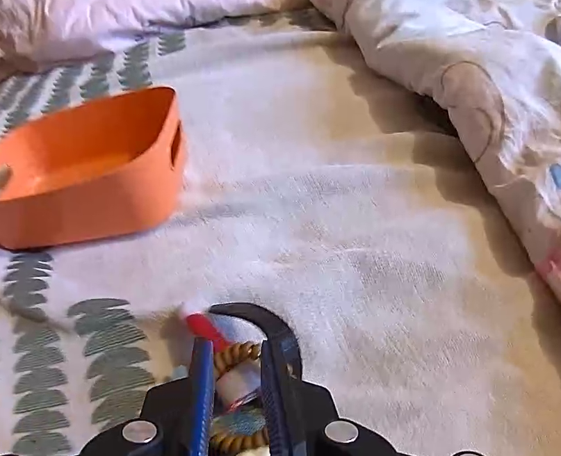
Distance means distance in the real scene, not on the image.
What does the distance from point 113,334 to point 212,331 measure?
0.247ft

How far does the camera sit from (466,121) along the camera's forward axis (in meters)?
0.343

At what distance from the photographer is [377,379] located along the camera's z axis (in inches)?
9.12

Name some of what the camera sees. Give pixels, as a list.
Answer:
- brown bead bracelet (236, 353)

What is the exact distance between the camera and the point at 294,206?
0.341 metres

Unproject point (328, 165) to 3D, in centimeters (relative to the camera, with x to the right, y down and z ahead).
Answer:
(4.2, -5.4, 37.1)

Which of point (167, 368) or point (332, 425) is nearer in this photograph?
point (332, 425)

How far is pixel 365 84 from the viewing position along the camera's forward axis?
514 mm

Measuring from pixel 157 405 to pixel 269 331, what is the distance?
0.136 metres

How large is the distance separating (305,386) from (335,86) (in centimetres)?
47.5

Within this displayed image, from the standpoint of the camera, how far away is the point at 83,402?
0.760 feet

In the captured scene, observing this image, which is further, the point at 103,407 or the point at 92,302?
the point at 92,302

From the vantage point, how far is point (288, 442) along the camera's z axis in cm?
7.6

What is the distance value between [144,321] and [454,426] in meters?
0.196

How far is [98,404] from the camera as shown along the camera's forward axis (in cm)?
22.9

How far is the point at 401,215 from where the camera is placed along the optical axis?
0.321 m

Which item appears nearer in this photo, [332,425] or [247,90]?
[332,425]

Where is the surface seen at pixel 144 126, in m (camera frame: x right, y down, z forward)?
(-0.133, -0.102, 0.403)
